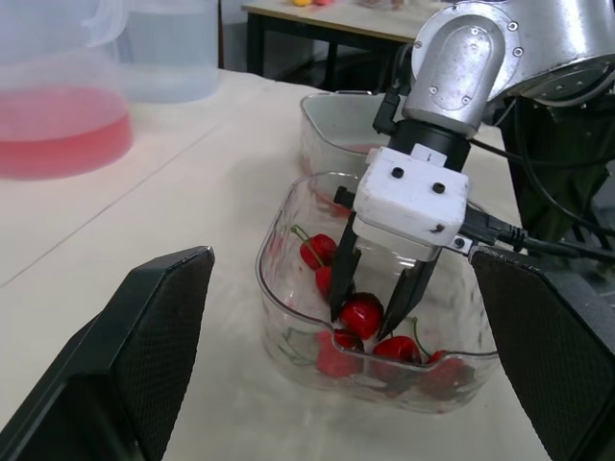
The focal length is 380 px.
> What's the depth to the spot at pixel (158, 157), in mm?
~441 millimetres
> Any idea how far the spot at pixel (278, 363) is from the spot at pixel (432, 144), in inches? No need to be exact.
~6 inches
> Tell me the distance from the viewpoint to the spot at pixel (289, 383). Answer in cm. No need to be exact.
~23 centimetres
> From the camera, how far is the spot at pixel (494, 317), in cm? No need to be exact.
~9 centimetres
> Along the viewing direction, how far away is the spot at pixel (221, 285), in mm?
~286 millimetres
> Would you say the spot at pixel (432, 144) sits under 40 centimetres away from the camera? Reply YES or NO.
YES
